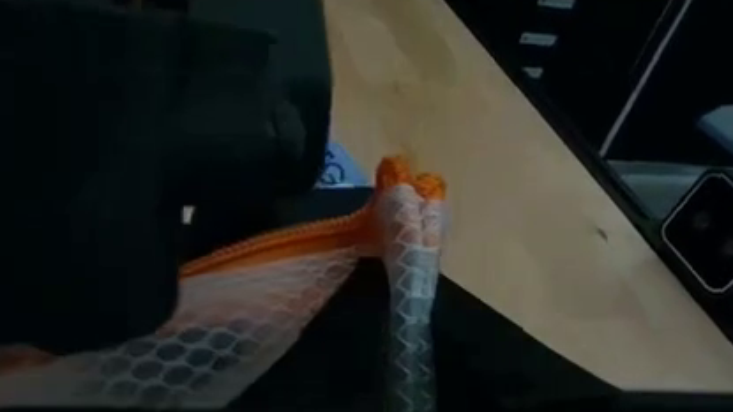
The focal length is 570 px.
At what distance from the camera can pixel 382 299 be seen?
0.278ft

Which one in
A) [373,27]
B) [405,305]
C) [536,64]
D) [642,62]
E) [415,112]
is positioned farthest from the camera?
[642,62]

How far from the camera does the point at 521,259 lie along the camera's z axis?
275 millimetres

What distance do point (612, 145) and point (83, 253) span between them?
224.0 cm

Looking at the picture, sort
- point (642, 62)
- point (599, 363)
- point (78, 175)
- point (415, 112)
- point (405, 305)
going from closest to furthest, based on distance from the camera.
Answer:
1. point (78, 175)
2. point (405, 305)
3. point (599, 363)
4. point (415, 112)
5. point (642, 62)

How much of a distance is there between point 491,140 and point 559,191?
52 millimetres

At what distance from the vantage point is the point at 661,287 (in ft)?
0.927

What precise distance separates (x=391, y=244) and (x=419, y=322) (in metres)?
0.027

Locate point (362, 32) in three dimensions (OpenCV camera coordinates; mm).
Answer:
(-3, -132, 432)

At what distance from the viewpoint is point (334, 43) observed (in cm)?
40.8

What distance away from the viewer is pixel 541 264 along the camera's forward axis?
0.901 feet

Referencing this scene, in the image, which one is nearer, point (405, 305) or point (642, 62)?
point (405, 305)

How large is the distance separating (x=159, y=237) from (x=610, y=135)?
2.225m

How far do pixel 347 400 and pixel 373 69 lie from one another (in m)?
0.352

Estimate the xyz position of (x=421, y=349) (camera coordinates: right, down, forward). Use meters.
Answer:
(0.008, 0.020, 0.082)

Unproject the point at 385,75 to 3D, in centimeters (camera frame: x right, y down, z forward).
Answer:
(1.3, -8.9, 38.6)

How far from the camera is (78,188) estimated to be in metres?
0.066

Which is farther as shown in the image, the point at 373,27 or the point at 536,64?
the point at 536,64

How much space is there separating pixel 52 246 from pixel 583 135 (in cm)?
36.7

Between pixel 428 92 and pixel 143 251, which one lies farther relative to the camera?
pixel 428 92

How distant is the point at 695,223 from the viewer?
27.9cm

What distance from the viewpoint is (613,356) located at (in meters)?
0.242

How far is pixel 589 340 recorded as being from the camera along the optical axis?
0.245 m
